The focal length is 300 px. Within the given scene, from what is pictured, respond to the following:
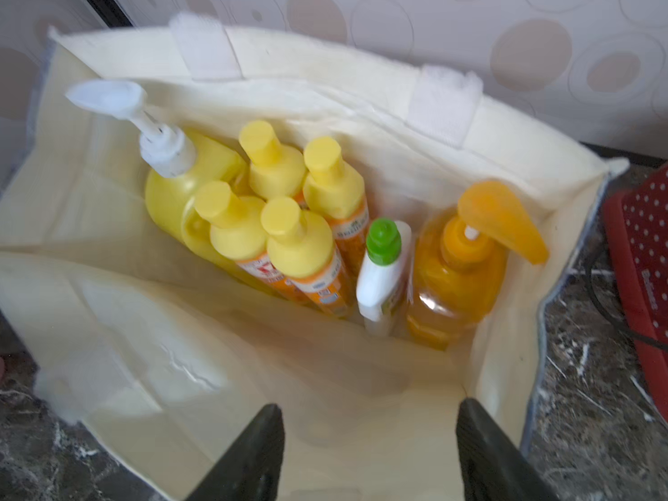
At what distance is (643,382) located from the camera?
12.70 inches

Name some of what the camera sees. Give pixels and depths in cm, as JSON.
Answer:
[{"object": "amber orange-pump bottle", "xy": [458, 266], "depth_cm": 20.3}, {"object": "white green-capped bottle", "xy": [380, 276], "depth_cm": 26.5}, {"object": "big yellow white-pump bottle", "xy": [182, 187], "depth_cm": 26.2}]

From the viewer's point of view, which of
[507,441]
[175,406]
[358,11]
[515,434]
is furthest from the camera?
[358,11]

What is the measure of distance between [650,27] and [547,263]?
0.410m

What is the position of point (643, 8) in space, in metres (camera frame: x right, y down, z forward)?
(0.356, -0.261, 0.302)

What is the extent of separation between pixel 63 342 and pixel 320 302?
0.197 metres

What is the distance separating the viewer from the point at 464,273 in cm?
20.9

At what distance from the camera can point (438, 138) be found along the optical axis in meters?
0.177

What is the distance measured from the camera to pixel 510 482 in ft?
0.196

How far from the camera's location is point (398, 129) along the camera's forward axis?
0.195 meters

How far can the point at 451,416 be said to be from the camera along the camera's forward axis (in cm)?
21.9

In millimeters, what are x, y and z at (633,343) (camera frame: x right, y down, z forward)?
(375, 110, 337)

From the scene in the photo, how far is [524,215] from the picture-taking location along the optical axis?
0.150 meters

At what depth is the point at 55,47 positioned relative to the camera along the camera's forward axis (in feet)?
0.711

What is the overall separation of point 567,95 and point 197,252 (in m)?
0.543

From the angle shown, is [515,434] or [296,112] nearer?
[515,434]

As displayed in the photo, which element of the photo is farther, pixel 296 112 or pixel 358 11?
pixel 358 11

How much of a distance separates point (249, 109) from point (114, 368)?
0.187 metres
